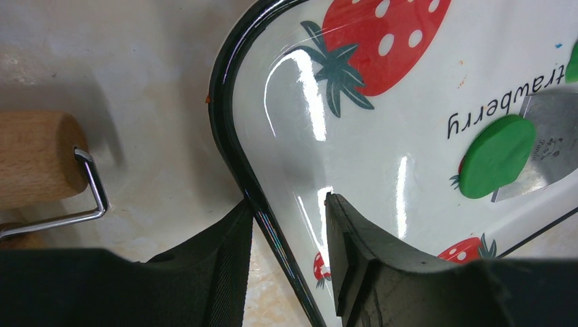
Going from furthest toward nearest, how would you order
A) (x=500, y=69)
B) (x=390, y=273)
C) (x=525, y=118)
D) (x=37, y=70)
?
(x=525, y=118)
(x=500, y=69)
(x=37, y=70)
(x=390, y=273)

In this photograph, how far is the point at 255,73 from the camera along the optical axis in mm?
118

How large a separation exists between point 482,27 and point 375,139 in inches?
3.13

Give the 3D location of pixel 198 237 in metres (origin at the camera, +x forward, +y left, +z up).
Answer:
(0.091, 0.030, -0.023)

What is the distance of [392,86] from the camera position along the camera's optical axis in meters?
0.15

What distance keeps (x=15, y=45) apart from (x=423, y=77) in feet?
0.54

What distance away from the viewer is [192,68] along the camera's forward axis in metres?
0.11

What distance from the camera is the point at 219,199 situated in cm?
14.1

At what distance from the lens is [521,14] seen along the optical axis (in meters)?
0.16

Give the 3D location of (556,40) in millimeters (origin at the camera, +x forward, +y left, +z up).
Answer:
(177, -160, 75)

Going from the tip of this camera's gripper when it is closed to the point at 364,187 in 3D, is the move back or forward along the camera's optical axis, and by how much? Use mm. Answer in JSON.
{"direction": "forward", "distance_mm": 24}

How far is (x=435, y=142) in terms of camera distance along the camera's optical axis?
0.18m

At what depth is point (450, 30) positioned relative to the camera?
144 mm

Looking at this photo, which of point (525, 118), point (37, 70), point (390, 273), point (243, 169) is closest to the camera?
point (390, 273)

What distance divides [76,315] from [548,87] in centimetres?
26.5

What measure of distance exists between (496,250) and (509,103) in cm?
15.5

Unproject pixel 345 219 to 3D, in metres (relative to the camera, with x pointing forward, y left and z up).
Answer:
(0.113, -0.020, -0.021)

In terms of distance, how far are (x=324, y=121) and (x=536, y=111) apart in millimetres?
168

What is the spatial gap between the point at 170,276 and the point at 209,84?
88 mm

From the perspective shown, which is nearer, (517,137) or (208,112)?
(208,112)

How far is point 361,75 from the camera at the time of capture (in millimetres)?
137

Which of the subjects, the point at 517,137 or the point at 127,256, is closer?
the point at 127,256

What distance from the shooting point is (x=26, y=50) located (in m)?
0.09

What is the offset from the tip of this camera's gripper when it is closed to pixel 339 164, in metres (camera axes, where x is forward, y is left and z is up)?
(0.009, -0.024, 0.019)

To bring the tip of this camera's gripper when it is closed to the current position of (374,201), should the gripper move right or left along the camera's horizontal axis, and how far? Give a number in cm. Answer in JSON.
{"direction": "right", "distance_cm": 5.0}

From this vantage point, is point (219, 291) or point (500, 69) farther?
point (500, 69)

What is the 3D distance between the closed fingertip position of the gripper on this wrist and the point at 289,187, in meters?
0.008
